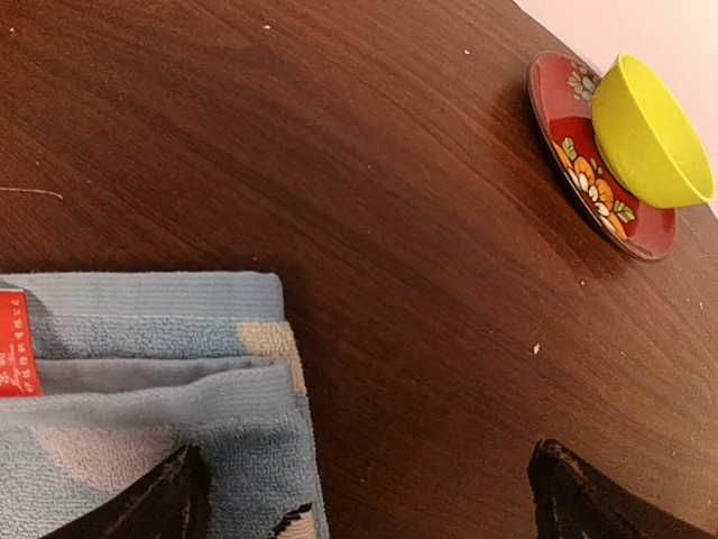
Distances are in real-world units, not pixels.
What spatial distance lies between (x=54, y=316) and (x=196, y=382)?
5.1 cm

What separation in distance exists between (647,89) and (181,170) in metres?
0.301

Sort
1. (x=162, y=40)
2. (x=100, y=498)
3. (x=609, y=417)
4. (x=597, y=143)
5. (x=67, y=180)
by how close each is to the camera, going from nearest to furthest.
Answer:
(x=100, y=498) < (x=67, y=180) < (x=162, y=40) < (x=609, y=417) < (x=597, y=143)

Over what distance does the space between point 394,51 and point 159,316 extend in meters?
0.173

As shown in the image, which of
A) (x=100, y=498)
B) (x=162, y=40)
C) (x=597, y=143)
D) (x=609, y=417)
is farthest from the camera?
(x=597, y=143)

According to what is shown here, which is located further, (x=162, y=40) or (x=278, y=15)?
(x=278, y=15)

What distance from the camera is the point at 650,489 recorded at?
16.0cm

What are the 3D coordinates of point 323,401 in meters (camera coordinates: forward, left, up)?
(0.120, 0.013, -0.044)

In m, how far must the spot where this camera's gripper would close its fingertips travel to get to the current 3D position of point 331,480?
0.028

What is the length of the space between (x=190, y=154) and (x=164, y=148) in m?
0.011

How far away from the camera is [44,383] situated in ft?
0.260

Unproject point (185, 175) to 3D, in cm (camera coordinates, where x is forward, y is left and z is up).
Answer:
(12.6, 6.5, 3.3)

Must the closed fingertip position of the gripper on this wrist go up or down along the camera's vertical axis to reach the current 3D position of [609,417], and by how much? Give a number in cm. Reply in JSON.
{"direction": "down", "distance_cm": 2.5}

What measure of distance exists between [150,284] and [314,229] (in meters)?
0.061

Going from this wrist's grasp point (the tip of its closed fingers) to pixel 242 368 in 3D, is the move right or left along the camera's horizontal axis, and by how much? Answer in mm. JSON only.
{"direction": "left", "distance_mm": 35}

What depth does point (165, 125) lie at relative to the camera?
0.128 metres

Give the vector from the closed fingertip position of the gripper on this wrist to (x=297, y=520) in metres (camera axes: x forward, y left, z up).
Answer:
(0.000, 0.021, -0.019)

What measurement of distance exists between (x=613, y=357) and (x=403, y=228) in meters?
0.139

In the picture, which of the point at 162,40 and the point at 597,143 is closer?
the point at 162,40

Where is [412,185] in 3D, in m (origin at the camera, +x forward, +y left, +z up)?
(0.158, -0.020, 0.034)

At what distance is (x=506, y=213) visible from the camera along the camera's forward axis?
173 mm

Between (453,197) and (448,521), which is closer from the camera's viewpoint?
(448,521)

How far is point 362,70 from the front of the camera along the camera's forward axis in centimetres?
17.0

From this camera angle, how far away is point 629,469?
158 mm

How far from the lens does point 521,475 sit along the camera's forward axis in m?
0.135

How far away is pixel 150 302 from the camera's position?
0.100 metres

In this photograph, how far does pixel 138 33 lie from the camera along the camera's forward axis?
0.443ft
